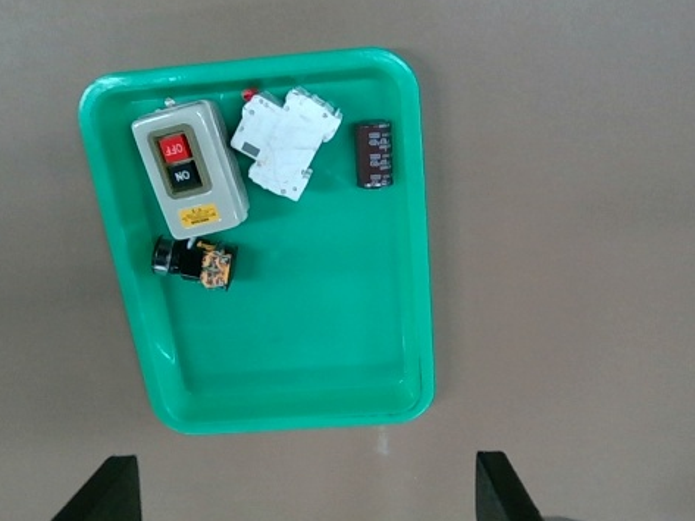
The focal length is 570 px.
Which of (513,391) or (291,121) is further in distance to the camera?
(513,391)

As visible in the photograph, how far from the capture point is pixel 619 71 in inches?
17.25

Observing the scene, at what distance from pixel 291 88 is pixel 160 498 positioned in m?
0.454

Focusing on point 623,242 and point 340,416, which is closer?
point 623,242

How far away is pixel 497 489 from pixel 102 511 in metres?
0.089

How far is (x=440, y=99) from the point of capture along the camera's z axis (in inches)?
17.70

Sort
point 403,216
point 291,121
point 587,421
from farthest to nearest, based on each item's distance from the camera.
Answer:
point 587,421 → point 403,216 → point 291,121

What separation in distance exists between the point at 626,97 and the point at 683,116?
0.166 ft

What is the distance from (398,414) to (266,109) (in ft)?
0.980

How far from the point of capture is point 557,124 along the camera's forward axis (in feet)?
1.491

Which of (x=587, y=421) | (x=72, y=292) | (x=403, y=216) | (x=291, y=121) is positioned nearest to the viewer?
(x=291, y=121)

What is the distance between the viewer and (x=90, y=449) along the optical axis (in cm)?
59.1

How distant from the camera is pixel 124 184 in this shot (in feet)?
1.524

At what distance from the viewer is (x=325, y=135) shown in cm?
43.0

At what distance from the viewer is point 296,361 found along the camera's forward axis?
1.779ft

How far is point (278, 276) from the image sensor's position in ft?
1.673

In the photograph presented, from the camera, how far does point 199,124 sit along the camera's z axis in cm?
41.5

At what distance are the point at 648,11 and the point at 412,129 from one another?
0.198 metres

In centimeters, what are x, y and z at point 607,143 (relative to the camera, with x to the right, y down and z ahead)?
(21.1, -9.6, 45.9)

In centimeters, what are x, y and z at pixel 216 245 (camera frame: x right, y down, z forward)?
(-11.2, -1.3, 48.7)

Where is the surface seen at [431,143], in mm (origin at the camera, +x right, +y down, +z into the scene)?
(68, -96, 463)

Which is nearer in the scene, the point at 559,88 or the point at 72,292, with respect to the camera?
the point at 559,88

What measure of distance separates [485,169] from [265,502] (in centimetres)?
41.6
